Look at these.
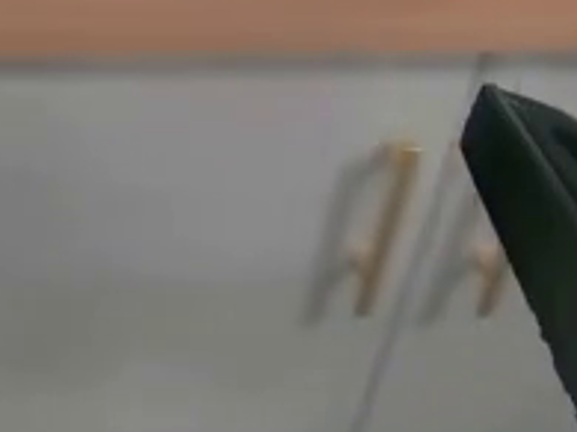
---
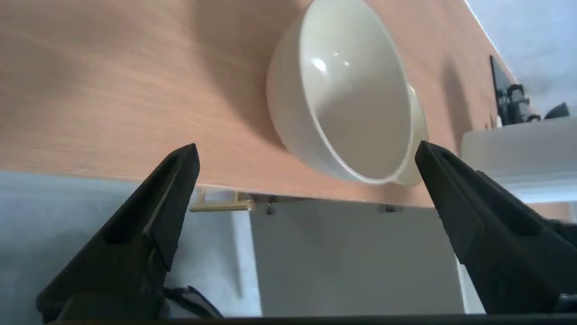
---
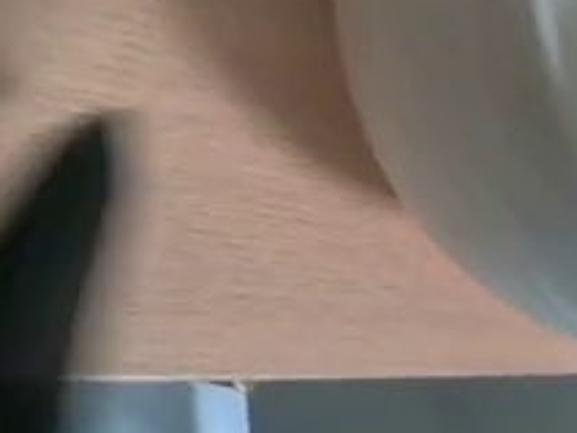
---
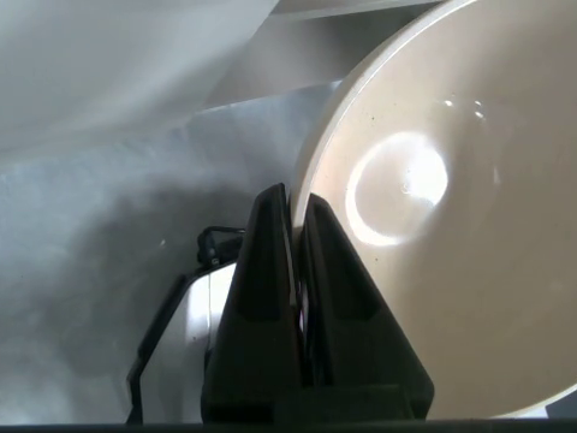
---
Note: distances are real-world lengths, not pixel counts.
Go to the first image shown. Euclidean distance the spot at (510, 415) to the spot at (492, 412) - 0.5 inches
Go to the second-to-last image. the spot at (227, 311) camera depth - 6.6 inches
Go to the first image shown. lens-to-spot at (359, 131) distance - 19.3 inches
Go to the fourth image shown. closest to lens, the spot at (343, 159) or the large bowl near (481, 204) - the spot at (343, 159)
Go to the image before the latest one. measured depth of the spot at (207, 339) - 6.4 inches
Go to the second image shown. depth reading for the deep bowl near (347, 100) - 11.0 inches
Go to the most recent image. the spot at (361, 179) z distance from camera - 6.7 inches
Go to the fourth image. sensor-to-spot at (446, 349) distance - 6.9 inches
